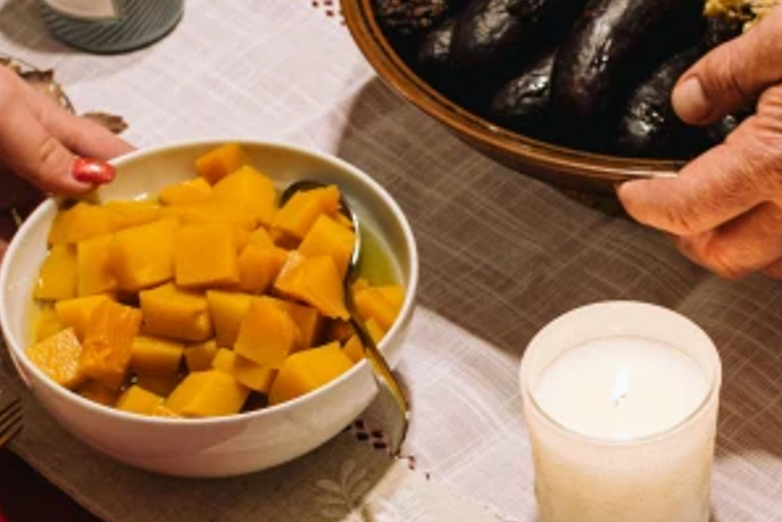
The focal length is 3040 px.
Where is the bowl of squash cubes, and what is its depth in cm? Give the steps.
Pixel: (209, 304)
Edge pixels: (9, 346), (414, 262)
Span in pixels = sqrt((414 - 9)^2 + (346 - 262)^2) = 414 px
Actual span ≈ 16.8 cm
Depth = focal length * actual span / span in pixels = 3040 * 16.8 / 414 = 123.4 cm
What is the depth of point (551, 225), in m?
1.379
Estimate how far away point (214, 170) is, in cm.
130.8
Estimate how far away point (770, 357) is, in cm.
131.4
